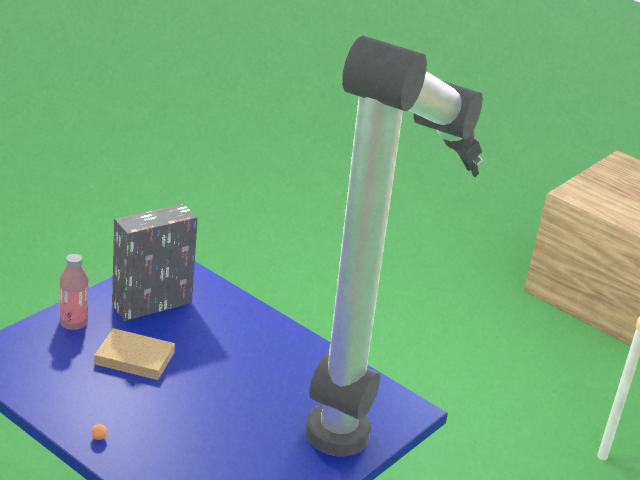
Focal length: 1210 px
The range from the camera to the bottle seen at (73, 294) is 2.36 meters.
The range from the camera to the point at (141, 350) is 2.34 meters.
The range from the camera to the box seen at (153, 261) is 2.41 meters.
